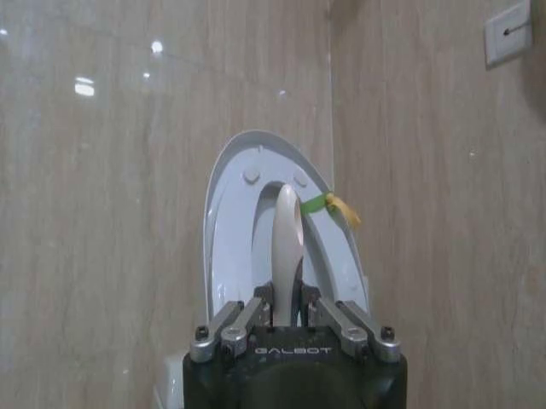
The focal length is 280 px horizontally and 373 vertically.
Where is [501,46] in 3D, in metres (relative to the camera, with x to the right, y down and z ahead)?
(0.567, -0.306, 0.684)

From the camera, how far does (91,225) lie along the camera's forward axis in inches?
25.91

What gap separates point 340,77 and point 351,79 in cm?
6.0

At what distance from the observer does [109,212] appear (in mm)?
683

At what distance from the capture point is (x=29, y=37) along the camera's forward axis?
62.8cm

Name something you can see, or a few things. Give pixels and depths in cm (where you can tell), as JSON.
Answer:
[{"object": "white handle", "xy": [288, 244]}, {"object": "lid", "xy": [263, 247], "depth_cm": 61.5}]

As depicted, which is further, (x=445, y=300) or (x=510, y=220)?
(x=445, y=300)

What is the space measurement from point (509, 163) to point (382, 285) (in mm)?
438

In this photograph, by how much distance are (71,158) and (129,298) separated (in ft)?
0.937

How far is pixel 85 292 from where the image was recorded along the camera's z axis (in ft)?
2.098

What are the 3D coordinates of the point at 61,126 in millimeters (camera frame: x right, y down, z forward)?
(-497, -145, 644)

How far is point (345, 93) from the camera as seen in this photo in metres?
1.107

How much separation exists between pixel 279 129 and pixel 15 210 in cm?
73.8

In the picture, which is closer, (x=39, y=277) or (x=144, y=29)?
(x=39, y=277)

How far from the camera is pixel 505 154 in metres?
0.671

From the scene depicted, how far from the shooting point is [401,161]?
2.934ft

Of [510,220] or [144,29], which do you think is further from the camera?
[144,29]

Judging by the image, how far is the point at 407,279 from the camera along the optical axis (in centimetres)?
86.2
